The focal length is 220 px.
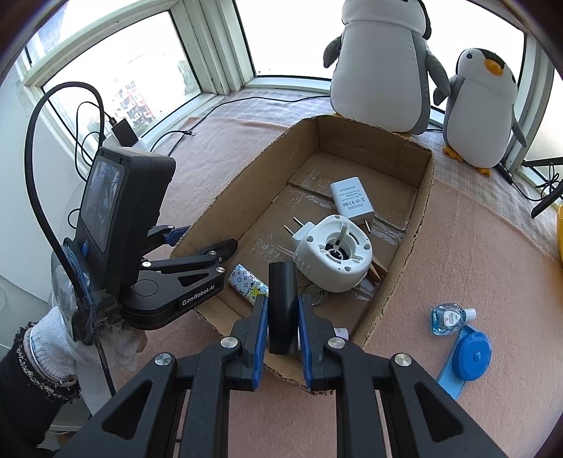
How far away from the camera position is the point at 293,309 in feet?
0.371

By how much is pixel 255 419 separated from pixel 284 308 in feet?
0.445

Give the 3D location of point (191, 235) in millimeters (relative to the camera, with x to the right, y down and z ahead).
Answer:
(-84, -9, 189)

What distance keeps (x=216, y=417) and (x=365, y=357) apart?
0.177ft

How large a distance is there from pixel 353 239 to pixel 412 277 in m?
0.086

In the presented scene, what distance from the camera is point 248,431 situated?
147 mm

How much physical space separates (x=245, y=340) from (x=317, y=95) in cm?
50.3

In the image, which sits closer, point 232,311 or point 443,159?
point 232,311

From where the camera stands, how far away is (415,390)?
2.03 inches

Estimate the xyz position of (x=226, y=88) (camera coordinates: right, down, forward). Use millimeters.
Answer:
(-157, -439, 481)

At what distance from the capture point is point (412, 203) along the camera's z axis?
222mm

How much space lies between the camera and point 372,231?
21.9 cm

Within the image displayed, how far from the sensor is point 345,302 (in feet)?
0.623

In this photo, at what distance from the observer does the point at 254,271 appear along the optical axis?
219 mm

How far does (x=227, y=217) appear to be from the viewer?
0.714 ft

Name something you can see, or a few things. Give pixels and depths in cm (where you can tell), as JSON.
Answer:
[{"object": "blue tape measure", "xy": [470, 356]}, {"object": "black cylinder", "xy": [281, 282], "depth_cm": 11.7}, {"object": "small eye-drop bottle", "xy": [449, 319], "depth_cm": 14.9}]

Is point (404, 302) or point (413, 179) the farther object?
point (413, 179)

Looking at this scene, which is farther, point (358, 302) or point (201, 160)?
point (201, 160)
